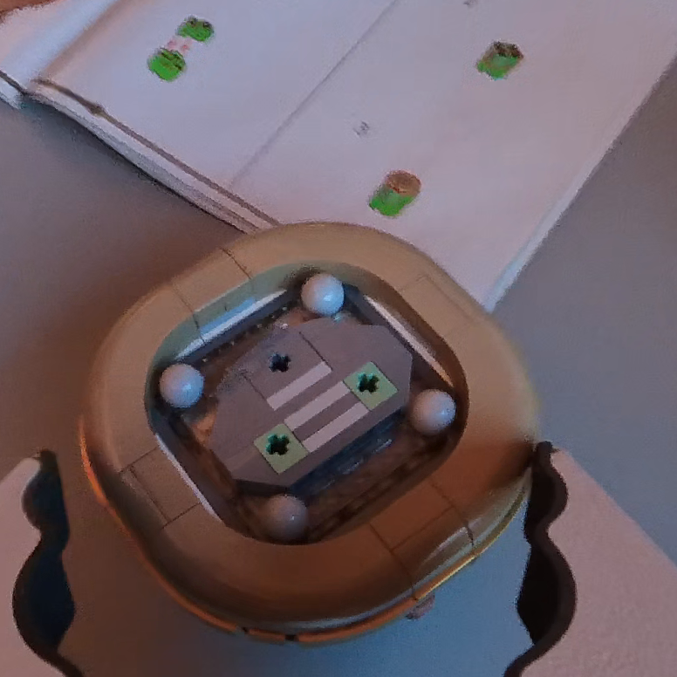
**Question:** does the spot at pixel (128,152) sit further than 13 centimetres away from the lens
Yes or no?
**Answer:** yes

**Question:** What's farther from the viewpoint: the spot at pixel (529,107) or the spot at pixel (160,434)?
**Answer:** the spot at pixel (529,107)

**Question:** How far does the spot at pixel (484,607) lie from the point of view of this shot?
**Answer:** 17.7 centimetres

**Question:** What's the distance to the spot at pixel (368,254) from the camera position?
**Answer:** 17.3 centimetres

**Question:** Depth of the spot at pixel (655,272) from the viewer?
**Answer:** 24.0 centimetres

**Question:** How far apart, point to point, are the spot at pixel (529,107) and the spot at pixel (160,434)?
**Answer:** 19.4 centimetres

